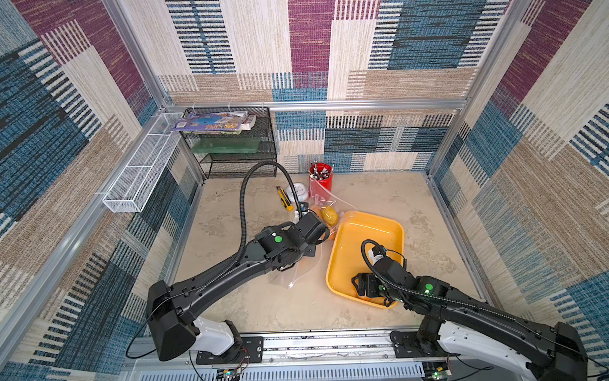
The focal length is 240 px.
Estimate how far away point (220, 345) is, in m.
0.600
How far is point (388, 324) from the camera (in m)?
0.799
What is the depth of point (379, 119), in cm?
104.6
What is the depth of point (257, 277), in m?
0.488
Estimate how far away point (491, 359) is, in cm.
54.2
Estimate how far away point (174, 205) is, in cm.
103.4
